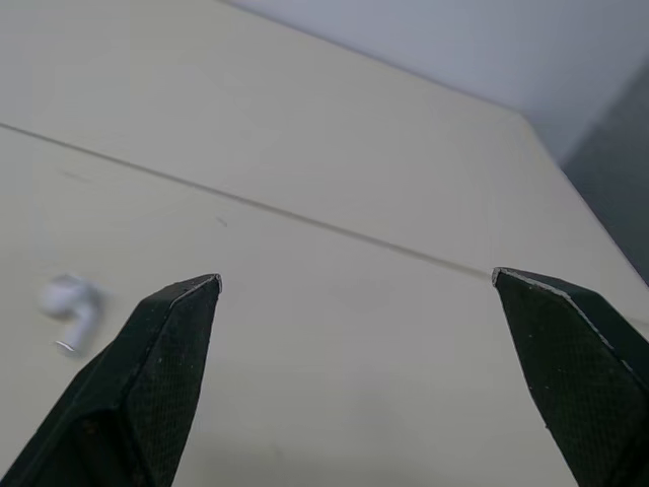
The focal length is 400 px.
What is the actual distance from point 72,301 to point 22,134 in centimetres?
12.1

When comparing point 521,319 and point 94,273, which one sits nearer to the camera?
point 521,319

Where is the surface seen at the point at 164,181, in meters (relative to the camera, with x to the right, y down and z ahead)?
(-0.090, -0.035, 0.220)

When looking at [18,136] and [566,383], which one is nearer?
[566,383]

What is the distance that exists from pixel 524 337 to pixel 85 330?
148 mm

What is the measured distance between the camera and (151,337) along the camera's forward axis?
0.067 meters

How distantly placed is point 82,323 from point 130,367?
0.107m

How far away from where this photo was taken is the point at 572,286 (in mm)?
81

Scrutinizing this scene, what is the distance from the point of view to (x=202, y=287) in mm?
90

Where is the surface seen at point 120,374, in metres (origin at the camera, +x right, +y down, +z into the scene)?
(-0.032, 0.020, 0.061)

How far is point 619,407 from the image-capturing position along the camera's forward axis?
6.0 centimetres

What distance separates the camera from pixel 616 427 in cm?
6.1

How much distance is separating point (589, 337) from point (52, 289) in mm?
176

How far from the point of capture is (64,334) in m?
0.144

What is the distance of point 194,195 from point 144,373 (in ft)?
0.559

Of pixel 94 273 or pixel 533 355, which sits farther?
pixel 94 273

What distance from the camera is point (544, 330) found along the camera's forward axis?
0.080 meters

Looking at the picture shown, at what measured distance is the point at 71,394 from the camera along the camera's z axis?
0.060 m

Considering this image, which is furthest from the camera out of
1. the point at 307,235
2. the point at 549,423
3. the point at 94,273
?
the point at 307,235

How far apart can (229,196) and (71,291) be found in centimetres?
9.7

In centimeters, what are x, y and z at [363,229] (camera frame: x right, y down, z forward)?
(2.4, -0.8, 24.5)

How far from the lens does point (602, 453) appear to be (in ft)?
0.212

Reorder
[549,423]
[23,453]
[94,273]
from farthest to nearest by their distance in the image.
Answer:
1. [94,273]
2. [549,423]
3. [23,453]
